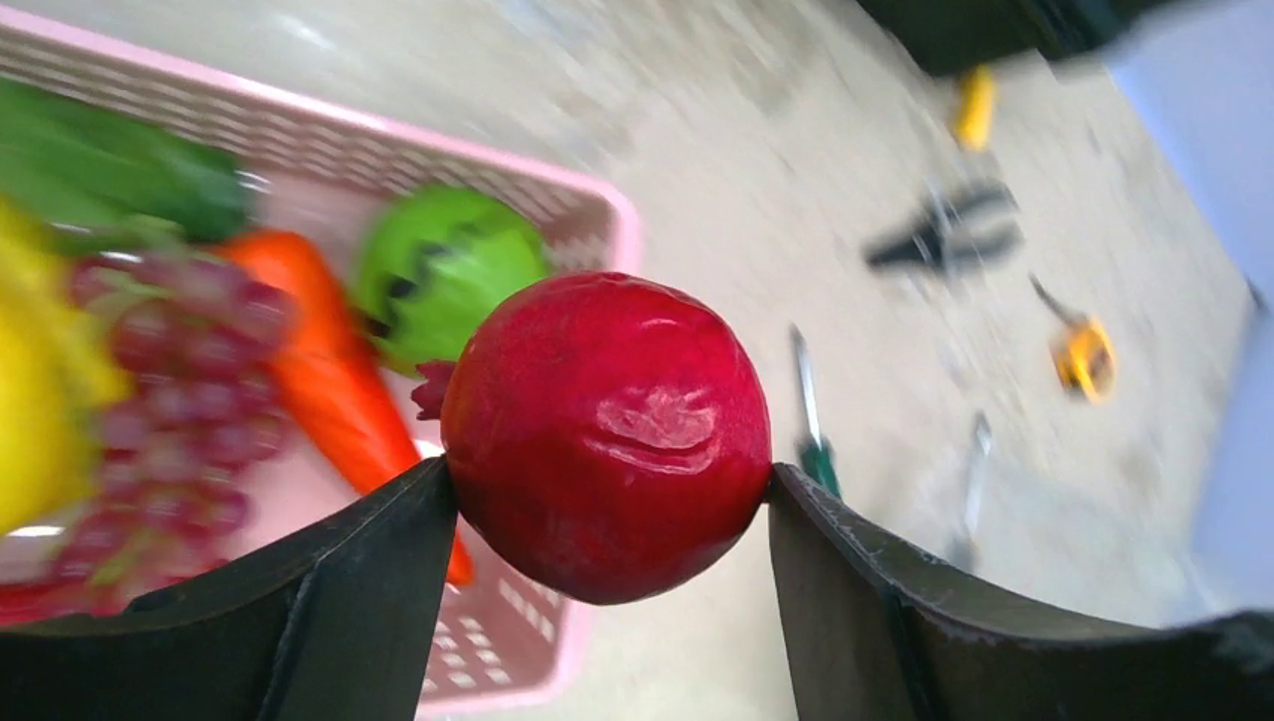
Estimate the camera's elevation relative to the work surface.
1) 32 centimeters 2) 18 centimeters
1) 32 centimeters
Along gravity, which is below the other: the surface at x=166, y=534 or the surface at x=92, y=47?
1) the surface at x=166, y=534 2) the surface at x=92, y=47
1) the surface at x=166, y=534
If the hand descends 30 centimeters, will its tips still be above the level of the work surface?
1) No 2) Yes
1) No
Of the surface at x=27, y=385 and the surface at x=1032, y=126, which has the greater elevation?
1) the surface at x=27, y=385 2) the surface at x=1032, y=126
1) the surface at x=27, y=385
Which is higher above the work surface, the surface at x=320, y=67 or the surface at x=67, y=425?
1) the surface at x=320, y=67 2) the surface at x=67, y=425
2) the surface at x=67, y=425
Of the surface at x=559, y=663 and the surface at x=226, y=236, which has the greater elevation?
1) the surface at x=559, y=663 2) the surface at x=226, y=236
1) the surface at x=559, y=663
